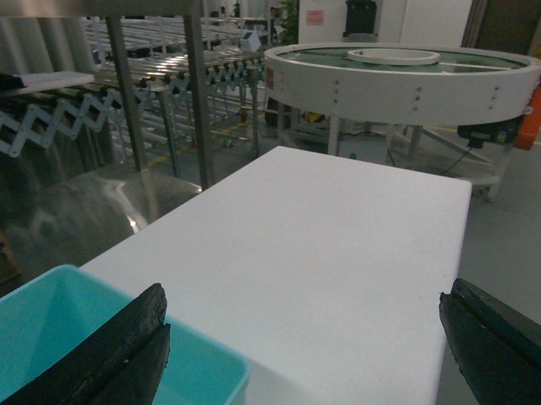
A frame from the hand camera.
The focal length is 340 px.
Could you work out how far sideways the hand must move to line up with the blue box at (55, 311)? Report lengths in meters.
left: 0.227
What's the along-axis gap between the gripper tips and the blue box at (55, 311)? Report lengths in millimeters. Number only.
164
